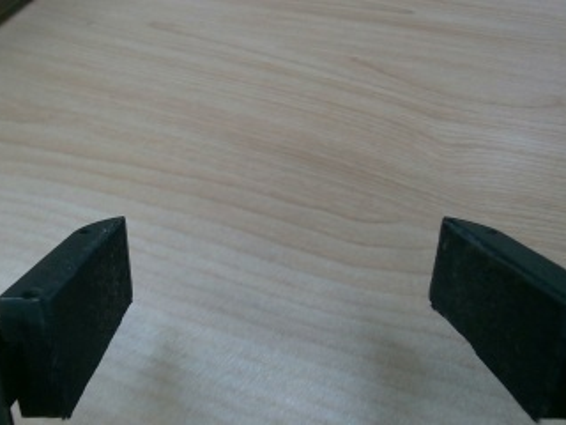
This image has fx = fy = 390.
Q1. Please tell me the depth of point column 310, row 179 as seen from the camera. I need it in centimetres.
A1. 15.4 centimetres

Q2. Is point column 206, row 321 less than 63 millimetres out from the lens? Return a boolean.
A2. False

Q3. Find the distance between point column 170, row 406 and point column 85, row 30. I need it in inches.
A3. 8.1 inches

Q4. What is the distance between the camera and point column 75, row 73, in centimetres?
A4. 18.7 centimetres

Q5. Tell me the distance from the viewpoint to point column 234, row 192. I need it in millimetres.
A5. 148 millimetres

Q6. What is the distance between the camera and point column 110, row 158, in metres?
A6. 0.155 metres

